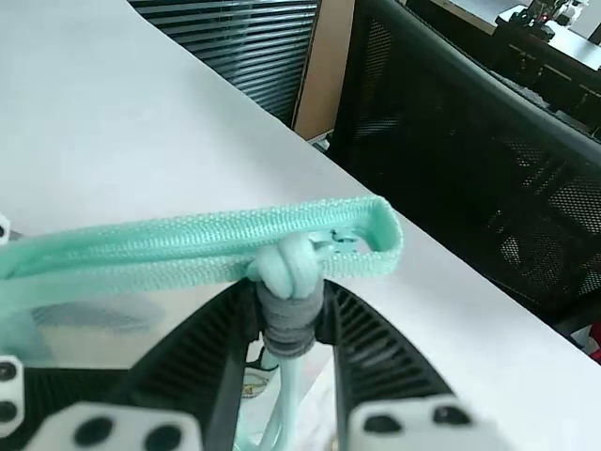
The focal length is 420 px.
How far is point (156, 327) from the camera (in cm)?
31.8
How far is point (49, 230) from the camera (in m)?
0.341
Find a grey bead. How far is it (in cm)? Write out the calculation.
Pixel: (286, 329)
Edge pixels: (264, 321), (317, 317)
Apparent size = sqrt((317 - 264)**2 + (321 - 317)**2) = 53 px
Real size ~ 1.5 cm
Distance from the camera = focal length * real size / apparent size = 420 * 1.5 / 53 = 11.9 cm
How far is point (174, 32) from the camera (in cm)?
81.7
